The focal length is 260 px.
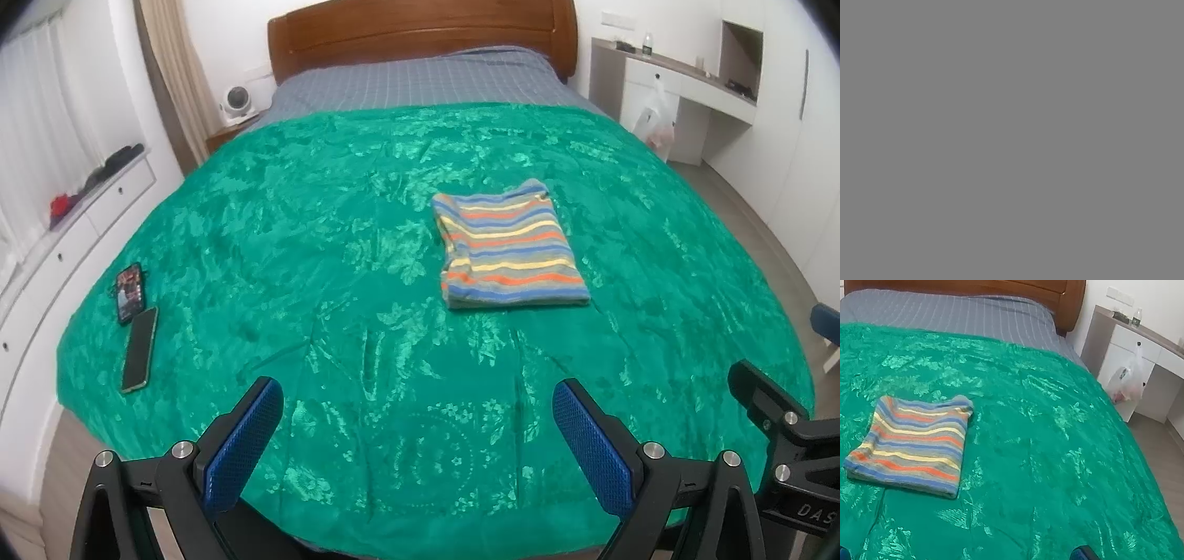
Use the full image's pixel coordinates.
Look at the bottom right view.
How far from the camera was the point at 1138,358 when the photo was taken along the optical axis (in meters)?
1.62

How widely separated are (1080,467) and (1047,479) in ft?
0.32

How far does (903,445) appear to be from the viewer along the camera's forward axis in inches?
15.85

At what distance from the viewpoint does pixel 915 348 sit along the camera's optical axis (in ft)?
2.83

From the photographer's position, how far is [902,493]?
1.109ft

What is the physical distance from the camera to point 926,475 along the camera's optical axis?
14.17 inches

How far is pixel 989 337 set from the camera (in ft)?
3.73

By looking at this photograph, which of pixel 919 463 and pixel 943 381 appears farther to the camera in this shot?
pixel 943 381

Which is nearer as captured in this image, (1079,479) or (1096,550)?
(1096,550)

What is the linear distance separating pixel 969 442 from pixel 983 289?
4.998ft

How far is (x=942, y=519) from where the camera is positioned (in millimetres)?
325

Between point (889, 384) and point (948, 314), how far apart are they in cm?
94.1

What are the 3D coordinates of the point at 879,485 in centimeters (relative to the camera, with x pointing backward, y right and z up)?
(-33.9, -19.7, -9.3)

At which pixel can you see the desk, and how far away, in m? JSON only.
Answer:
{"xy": [1164, 353], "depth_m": 1.609}

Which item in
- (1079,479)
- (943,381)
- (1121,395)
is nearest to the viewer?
(1079,479)

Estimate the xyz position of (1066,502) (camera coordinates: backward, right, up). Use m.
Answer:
(-0.419, 0.095, -0.135)

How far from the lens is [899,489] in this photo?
1.129 ft

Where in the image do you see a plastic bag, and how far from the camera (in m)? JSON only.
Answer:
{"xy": [1126, 379], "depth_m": 1.653}

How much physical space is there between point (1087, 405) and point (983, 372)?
0.33 meters
